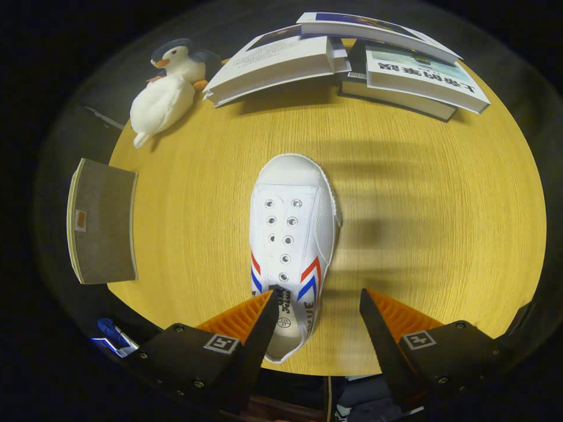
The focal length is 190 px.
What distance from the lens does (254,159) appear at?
0.250 m

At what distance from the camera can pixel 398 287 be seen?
17.0 cm

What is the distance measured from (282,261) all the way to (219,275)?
13.4 centimetres

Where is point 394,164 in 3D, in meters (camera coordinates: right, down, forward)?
(0.128, -0.064, 0.189)

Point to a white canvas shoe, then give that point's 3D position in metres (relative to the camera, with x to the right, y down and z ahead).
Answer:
(291, 235), at (0.009, 0.024, 0.167)

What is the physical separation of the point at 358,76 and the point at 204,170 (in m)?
0.265

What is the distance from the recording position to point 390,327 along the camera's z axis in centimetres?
7.4

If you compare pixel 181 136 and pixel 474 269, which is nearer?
pixel 474 269

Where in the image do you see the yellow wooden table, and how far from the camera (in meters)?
(436, 235), 0.162 meters

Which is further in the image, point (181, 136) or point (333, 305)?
point (181, 136)

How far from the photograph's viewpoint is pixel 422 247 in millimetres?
167

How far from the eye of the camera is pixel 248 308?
0.118m

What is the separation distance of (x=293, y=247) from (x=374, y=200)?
0.108m

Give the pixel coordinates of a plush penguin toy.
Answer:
(166, 94)

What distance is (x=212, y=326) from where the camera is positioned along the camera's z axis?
90mm

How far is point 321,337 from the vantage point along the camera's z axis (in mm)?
190

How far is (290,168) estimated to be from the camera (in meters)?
0.182

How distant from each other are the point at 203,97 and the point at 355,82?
323 millimetres

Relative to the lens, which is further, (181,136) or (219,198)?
(181,136)

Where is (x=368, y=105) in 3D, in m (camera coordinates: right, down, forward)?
(0.110, -0.170, 0.208)

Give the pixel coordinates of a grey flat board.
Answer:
(104, 223)
